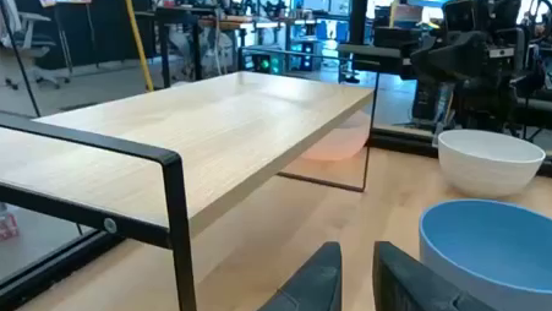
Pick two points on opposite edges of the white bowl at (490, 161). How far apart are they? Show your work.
True span: about 13.4 cm
Edges: (440, 158), (537, 171)
Span in pixels = sqrt((537 - 440)^2 + (171 - 158)^2) = 98 px
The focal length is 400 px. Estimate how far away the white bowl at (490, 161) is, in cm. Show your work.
Depth = focal length * true span / span in pixels = 400 * 13.4 / 98 = 54.7 cm
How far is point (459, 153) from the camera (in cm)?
56.5
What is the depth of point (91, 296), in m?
0.352
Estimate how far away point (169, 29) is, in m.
4.453
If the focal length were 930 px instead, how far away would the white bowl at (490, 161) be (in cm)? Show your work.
Depth = focal length * true span / span in pixels = 930 * 13.4 / 98 = 127.2 cm
